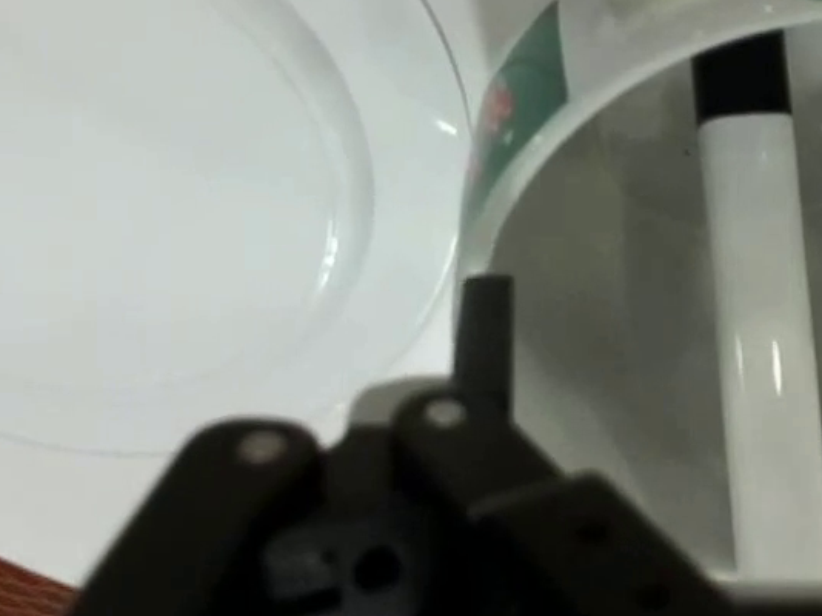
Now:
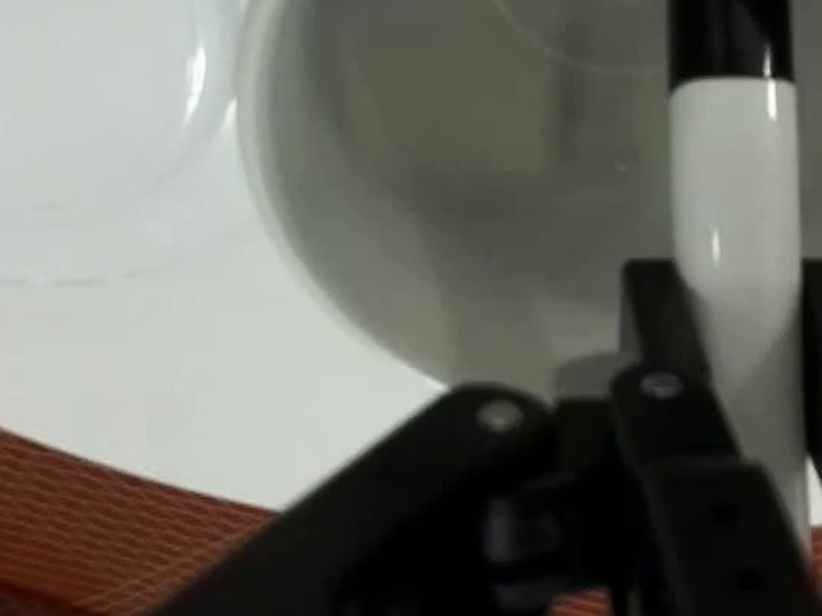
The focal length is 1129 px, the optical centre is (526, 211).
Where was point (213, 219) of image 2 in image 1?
[333, 386]
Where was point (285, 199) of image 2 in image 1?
hidden
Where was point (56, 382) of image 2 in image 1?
hidden
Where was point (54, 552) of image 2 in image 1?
out of view
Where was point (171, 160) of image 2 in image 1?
[298, 334]
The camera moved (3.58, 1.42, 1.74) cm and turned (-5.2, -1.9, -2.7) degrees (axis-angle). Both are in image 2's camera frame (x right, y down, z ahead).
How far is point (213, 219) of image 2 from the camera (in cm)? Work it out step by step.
Same point in image 1: (333, 386)
Lens distortion: small
Corrected for the turn = (333, 386) rotated by (5.2, 1.9, 2.7) degrees = (367, 273)
Disparity in x = 367 − 213 = 154 px
Pixels from centre = 367 − 526 = -159 px
Depth = (focal length × move right − pixels from centre × move ahead) / disparity = (1129 × 3.58 − (-159) × 1.74) / 154 = (4041.82 − (-276.66)) / 154 = 4318.48 / 154 = 28.0 cm
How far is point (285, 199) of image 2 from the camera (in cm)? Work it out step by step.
Same point in image 1: hidden, so can't triangulate
Depth by eye ≈ 15.9 cm
